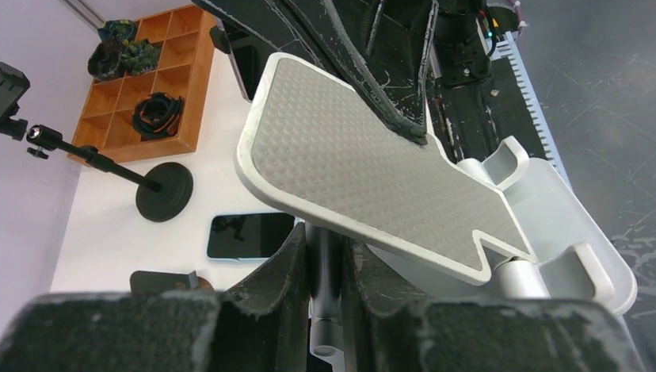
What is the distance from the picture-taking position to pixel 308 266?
0.114 m

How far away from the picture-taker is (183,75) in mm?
686

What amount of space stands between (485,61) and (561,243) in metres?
0.495

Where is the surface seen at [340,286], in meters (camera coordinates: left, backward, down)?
(-0.004, -0.115, 0.034)

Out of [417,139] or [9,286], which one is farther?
[9,286]

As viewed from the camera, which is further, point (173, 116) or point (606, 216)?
point (173, 116)

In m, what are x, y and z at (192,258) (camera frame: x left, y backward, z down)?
(0.218, -0.549, 0.117)

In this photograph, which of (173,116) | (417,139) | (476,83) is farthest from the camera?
(173,116)

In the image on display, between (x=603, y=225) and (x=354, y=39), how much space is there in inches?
17.09

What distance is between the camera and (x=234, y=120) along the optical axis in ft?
2.093

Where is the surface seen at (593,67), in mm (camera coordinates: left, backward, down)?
(-375, -479, -168)

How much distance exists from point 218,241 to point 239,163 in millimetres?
502

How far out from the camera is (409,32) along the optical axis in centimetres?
14.4

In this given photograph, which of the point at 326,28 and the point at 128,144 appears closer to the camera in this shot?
the point at 326,28

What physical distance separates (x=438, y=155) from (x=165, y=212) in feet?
1.867

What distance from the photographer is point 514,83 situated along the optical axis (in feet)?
1.646

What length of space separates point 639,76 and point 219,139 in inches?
25.47

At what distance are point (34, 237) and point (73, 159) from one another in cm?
16.0

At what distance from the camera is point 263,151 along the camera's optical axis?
76mm

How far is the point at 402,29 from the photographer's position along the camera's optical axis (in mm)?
145

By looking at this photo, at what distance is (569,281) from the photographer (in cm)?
9.8

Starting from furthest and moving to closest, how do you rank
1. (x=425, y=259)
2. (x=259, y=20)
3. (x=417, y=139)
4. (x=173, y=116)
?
(x=173, y=116) > (x=259, y=20) > (x=417, y=139) > (x=425, y=259)

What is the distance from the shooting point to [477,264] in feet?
0.290
